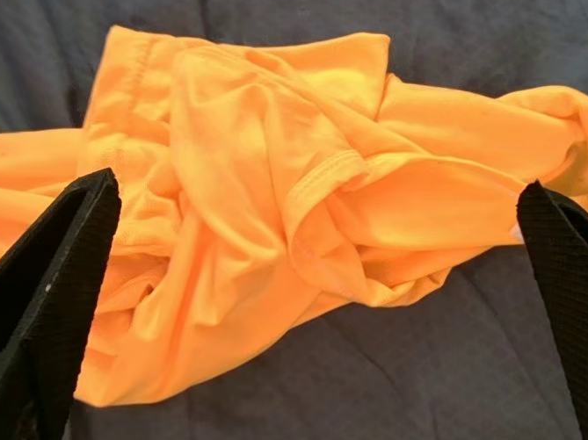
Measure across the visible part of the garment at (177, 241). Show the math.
Actual span ≈ 19.7 cm
Endpoints: (177, 38), (177, 392)
Span in pixels = 392 - 38 = 354 px
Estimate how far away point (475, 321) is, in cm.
30.2
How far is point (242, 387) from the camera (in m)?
0.312
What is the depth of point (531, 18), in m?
0.332
